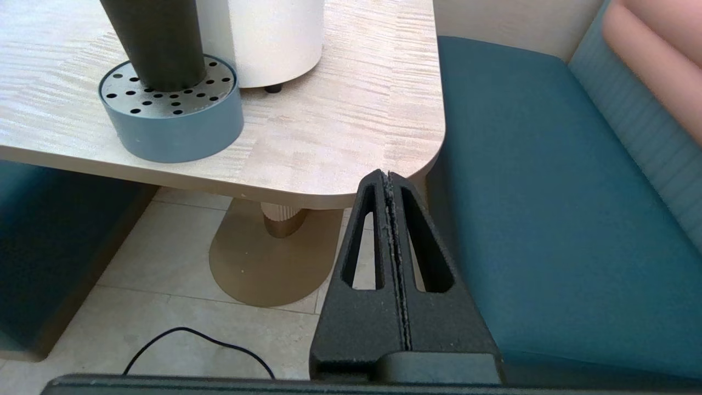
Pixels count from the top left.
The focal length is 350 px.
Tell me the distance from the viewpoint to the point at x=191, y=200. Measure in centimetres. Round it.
about 123 centimetres
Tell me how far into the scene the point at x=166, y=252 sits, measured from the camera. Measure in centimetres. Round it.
about 107 centimetres
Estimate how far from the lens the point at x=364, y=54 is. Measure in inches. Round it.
about 20 inches
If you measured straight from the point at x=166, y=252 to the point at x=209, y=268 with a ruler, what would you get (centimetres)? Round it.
about 15 centimetres
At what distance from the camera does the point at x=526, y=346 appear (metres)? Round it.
about 0.57 metres
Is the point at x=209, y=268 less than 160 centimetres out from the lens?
yes
